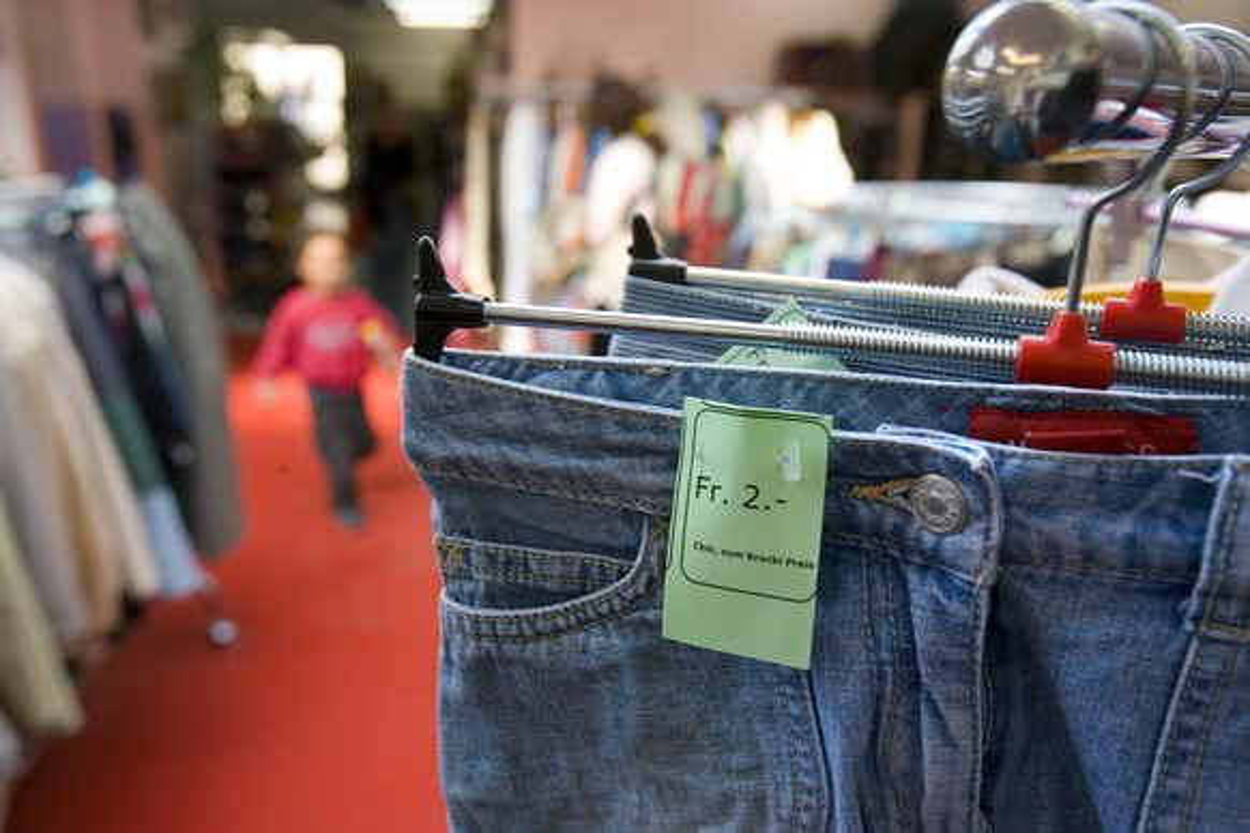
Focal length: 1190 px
How far off is the hanging garment at <123, 411> from whoever took this picture?
1) 1.57 meters
2) 6.17 meters
3) 3.11 meters
4) 0.79 meters

3

